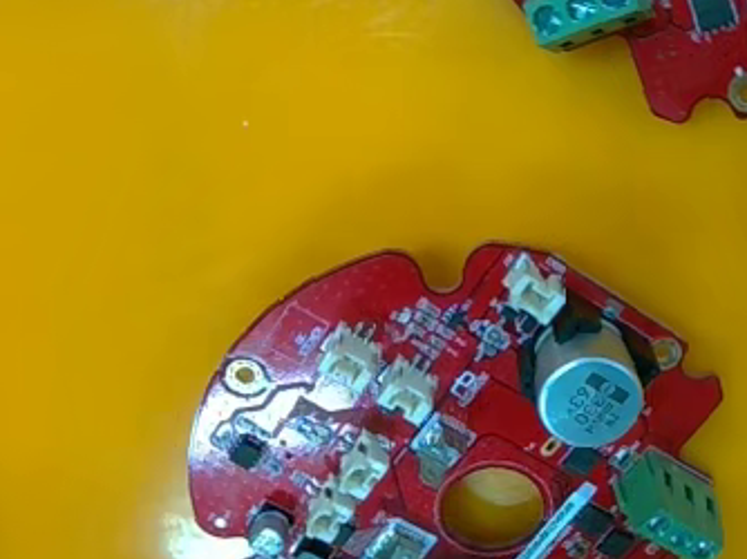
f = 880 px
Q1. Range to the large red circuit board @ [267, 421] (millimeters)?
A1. I'd estimate 153 millimeters.

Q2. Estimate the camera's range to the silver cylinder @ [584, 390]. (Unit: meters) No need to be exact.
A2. It's 0.13 meters away.

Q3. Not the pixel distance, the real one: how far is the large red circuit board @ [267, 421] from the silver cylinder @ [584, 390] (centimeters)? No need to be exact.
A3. Best guess: 6 centimeters.

